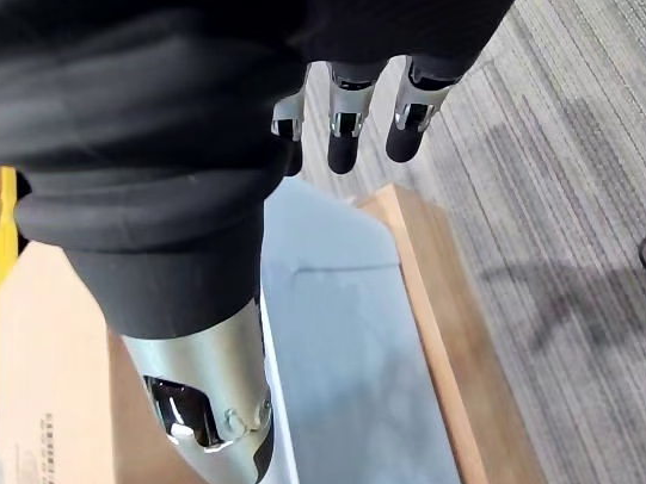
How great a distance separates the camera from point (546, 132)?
0.576 meters

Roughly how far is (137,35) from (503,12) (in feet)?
0.242

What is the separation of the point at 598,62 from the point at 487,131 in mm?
160

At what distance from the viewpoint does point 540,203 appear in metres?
0.572

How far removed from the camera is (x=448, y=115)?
65.9 cm

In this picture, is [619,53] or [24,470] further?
[619,53]

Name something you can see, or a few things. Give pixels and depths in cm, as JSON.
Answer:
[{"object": "black ribbed cover", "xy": [133, 94], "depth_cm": 4.3}]

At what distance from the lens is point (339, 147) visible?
181mm

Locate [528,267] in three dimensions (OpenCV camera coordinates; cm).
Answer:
(30.8, 3.9, 57.4)

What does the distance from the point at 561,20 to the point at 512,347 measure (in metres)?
0.498

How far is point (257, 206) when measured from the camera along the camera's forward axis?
67mm

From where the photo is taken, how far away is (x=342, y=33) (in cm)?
7.2

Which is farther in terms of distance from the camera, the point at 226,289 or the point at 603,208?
the point at 603,208

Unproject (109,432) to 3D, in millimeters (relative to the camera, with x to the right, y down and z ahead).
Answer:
(-116, 104, 184)

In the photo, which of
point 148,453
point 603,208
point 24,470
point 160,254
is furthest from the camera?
point 603,208

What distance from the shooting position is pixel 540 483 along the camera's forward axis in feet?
1.759

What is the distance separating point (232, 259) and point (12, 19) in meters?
0.044

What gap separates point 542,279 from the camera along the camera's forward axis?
0.562 metres
